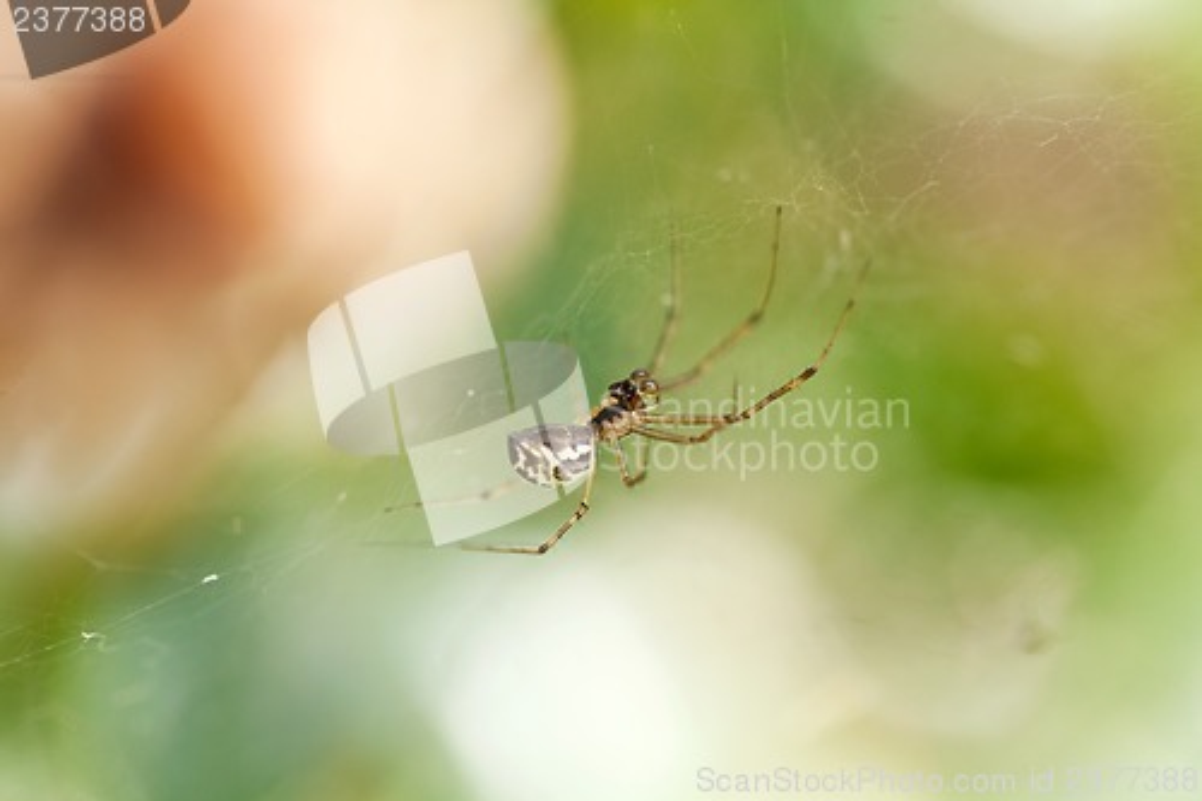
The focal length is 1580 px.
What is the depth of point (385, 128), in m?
0.051
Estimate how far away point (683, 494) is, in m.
0.056
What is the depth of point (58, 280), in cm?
4.4
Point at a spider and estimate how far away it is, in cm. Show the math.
Pixel: (643, 414)
Edges: (469, 549), (864, 270)
Size in the image = sqrt((864 - 469)^2 + (549 - 270)^2) = 484 px
Real size: about 1.7 cm
Depth = focal length * real size / size in the image = 1580 * 1.7 / 484 = 5.5 cm
